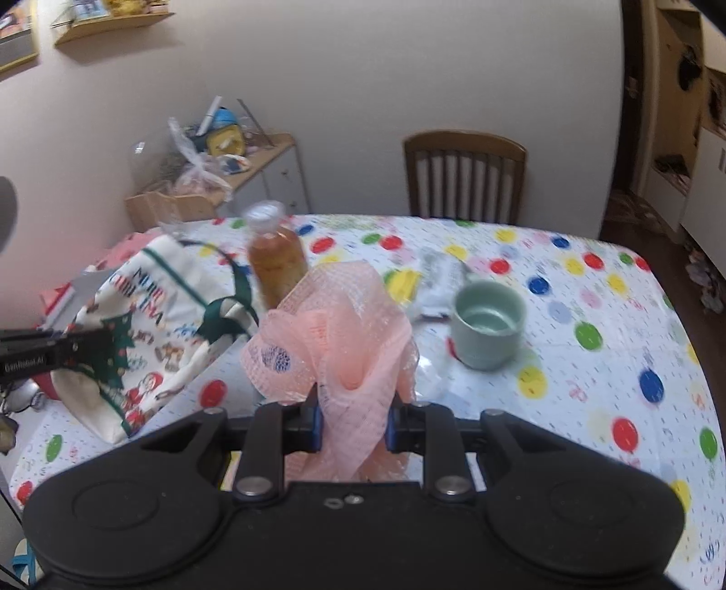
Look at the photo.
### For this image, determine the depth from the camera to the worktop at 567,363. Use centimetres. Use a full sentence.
In camera coordinates, the worktop at 567,363 has a depth of 36.5 cm.

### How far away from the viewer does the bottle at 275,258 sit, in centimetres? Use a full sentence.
The image puts the bottle at 275,258 at a depth of 35.6 cm.

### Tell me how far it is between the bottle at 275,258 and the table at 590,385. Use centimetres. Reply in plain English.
Straight-line distance, the bottle at 275,258 to the table at 590,385: 40.2 cm.

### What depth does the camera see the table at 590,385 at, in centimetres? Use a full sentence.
The camera's distance to the table at 590,385 comes out to 33.4 cm.

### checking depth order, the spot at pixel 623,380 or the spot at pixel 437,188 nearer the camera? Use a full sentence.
The nearer to the camera, of the spot at pixel 623,380 and the spot at pixel 437,188, is the spot at pixel 623,380.

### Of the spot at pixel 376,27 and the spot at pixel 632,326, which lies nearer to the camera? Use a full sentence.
When the spot at pixel 376,27 and the spot at pixel 632,326 are compared by distance to the camera, the closer is the spot at pixel 632,326.

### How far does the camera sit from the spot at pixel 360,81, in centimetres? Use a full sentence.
Seen from the camera, the spot at pixel 360,81 lies at a depth of 103.3 cm.

